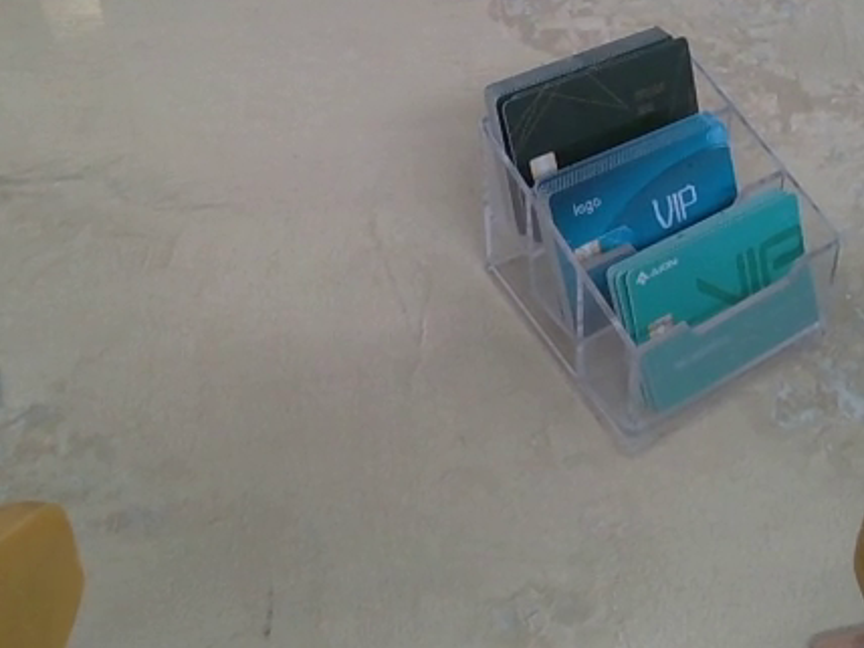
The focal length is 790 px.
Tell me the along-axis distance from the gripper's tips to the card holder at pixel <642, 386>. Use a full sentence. The forward distance from the fingertips along the approach axis to the card holder at pixel <642, 386> is 6.2 in.
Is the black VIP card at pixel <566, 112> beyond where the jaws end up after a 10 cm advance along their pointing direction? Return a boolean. True
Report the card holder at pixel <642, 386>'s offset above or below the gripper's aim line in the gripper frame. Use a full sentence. The TCP, moving up or down in gripper coordinates to center on the card holder at pixel <642, 386>, needs to go 3.8 in down.
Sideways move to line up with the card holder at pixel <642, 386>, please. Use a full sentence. The horizontal offset in the image from the tool tip to the card holder at pixel <642, 386> is 2.6 in to the right.
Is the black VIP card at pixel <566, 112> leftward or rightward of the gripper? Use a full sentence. To reach the black VIP card at pixel <566, 112>, the hand has to go right.
